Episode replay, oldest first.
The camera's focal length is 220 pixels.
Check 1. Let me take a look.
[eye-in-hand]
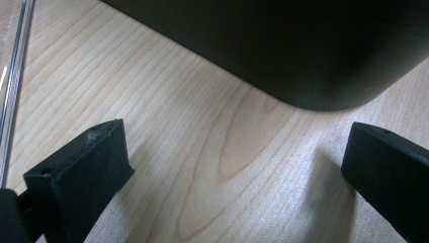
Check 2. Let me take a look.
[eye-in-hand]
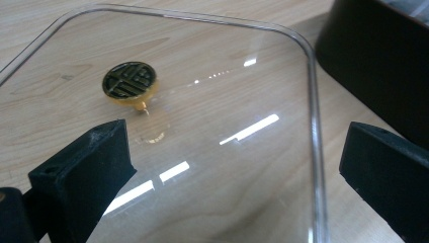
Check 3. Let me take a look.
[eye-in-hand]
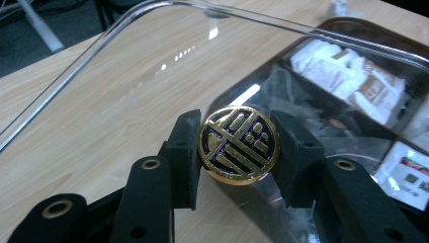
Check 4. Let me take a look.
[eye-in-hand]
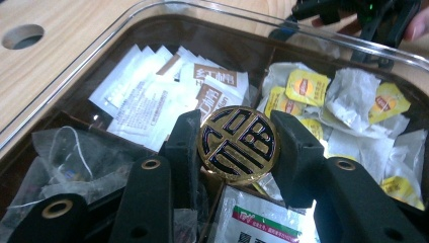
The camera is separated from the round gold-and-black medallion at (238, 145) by 9.0 centimeters.
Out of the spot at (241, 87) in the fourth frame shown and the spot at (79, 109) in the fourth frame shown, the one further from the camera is the spot at (241, 87) in the fourth frame shown.
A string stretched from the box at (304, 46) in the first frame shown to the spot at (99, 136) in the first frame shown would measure 7.3 centimeters.
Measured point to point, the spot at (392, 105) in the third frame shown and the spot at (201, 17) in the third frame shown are 29.8 centimeters apart.
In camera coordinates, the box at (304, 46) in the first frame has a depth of 7.4 centimeters.
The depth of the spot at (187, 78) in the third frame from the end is 17.9 centimeters.
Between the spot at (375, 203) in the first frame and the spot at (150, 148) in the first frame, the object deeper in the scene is the spot at (150, 148) in the first frame.
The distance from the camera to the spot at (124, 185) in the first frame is 9.1 centimeters.
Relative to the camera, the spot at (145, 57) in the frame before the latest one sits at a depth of 31.2 centimeters.
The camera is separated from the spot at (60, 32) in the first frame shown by 12.8 centimeters.
